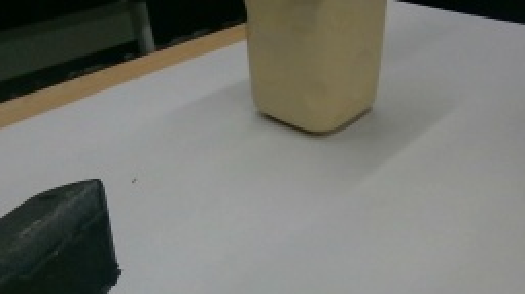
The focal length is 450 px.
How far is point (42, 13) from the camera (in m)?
1.511
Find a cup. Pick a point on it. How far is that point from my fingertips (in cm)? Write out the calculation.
Where the fingertips would meet: at (342, 222), depth ≈ 11.2 cm
Cup: at (316, 7), depth ≈ 27.8 cm
Ahead = object depth - fingertip depth = 27.8 - 11.2 = 16.6 cm
Right of the fingertips ≈ -0.2 cm
Down from the fingertips ≈ -13.1 cm
Straight-line distance = √(ahead² + right² + down²) = √(16.6² + (-0.2)² + (-13.1)²) = 21.1 cm
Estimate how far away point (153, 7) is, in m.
1.739
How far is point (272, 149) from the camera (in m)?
0.327
